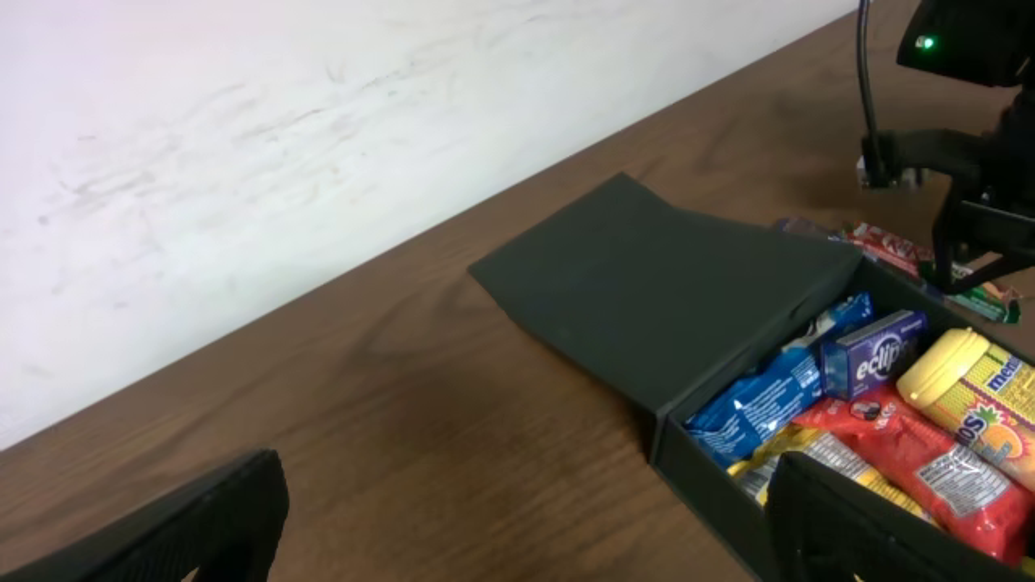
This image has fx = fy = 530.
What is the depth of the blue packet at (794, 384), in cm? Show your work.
Real size ≈ 3.8 cm
Opposite edges: (773, 358), (811, 404)
Size in pixels = √((811 − 773)² + (404 − 358)²) = 60 px
Depth = focal length × real size ÷ size in pixels = 530 × 3.8 ÷ 60 = 33.6 cm
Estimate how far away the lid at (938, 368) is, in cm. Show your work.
Real size ≈ 5.7 cm
Opposite edges: (907, 400), (974, 333)
Size in pixels = √((974 − 907)² + (400 − 333)²) = 95 px
Depth = focal length × real size ÷ size in pixels = 530 × 5.7 ÷ 95 = 31.8 cm
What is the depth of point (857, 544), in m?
0.070
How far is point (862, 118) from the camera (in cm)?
57.8
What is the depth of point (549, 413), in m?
0.410
